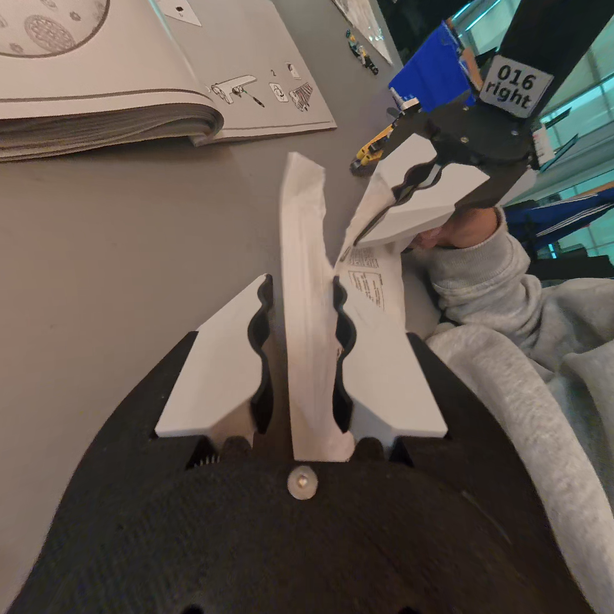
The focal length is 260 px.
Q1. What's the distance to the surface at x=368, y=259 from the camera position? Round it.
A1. 19 centimetres.

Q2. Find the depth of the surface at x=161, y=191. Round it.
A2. 13 centimetres.

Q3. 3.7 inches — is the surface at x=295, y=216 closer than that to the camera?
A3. Nope.

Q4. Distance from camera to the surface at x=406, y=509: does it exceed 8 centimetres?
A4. Nope.

